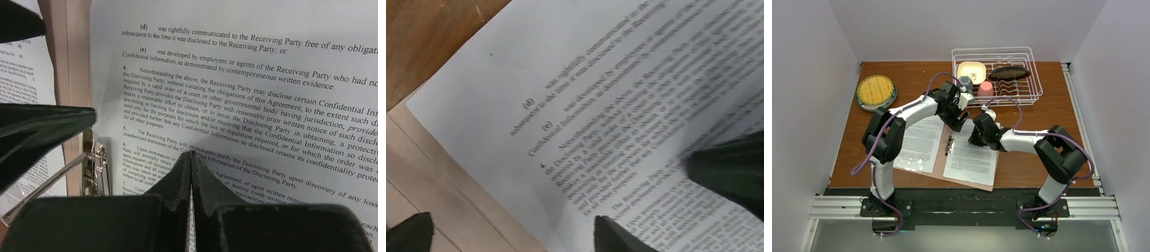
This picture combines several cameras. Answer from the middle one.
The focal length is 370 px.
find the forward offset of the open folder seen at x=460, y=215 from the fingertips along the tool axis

1.6cm

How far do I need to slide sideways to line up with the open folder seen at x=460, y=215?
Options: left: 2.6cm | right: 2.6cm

left: 2.6cm

